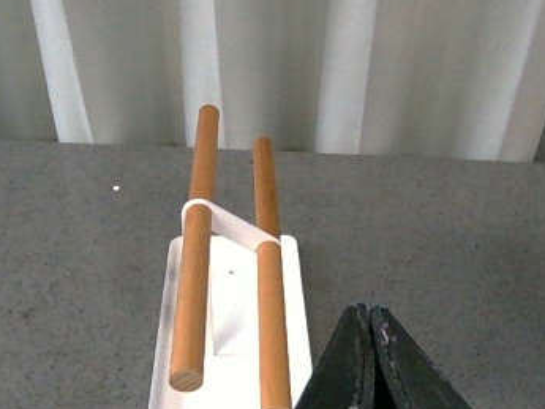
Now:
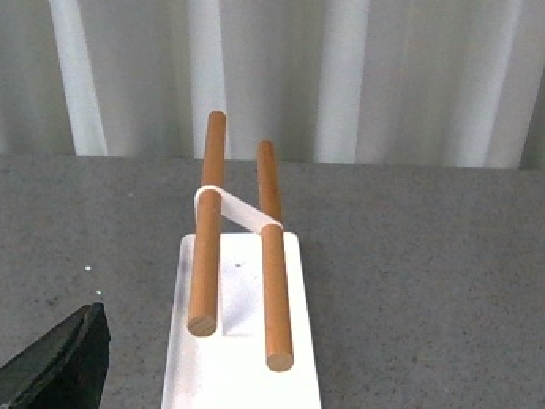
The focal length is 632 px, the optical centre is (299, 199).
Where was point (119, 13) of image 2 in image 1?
out of view
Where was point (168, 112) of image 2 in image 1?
[158, 97]
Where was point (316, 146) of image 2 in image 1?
[317, 134]
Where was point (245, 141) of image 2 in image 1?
[241, 130]
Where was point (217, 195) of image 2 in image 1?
[207, 210]
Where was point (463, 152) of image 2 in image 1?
[476, 142]
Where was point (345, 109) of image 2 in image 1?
[349, 97]
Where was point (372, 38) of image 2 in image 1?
[380, 21]
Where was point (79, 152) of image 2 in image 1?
[62, 138]
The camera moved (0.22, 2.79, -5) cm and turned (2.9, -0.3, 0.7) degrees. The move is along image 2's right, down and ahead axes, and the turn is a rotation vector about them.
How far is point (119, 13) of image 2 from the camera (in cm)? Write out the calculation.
In image 1: out of view, so can't triangulate
Estimated depth ≈ 65.8 cm
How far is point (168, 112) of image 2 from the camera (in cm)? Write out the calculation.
In image 1: (158, 97)
Lens distortion: small
Corrected for the turn = (158, 97) rotated by (-2.9, 0.3, -0.7) degrees = (161, 131)
Disparity in y = 131 − 112 = 19 px
Pixels from centre = 131 − 199 = -68 px
Depth = (focal length × move down − pixels from centre × move ahead) ÷ disparity = (632 × 2.79 − (-68) × (-5)) ÷ 19 = (1763.28 − 340) ÷ 19 = 1423.28 ÷ 19 = 74.9 cm
